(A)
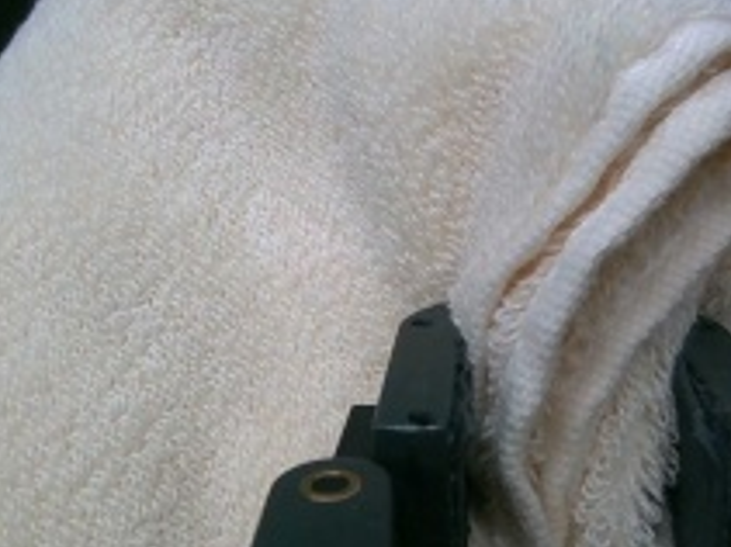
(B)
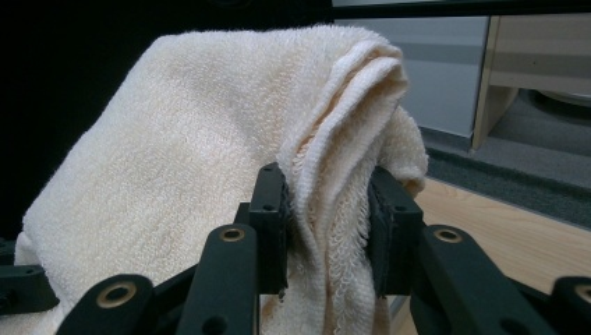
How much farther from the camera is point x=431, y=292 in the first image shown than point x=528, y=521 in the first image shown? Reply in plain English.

The extra depth of point x=431, y=292 in the first image shown over point x=528, y=521 in the first image shown is 2.5 cm.

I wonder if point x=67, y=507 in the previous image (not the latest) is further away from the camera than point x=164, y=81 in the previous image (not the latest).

no

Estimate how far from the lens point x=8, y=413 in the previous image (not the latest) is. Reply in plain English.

The z-distance from the camera to point x=8, y=413 in the previous image (not the latest) is 12.6 cm.

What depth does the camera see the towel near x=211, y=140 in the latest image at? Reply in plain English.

The z-distance from the camera to the towel near x=211, y=140 in the latest image is 12.3 cm.

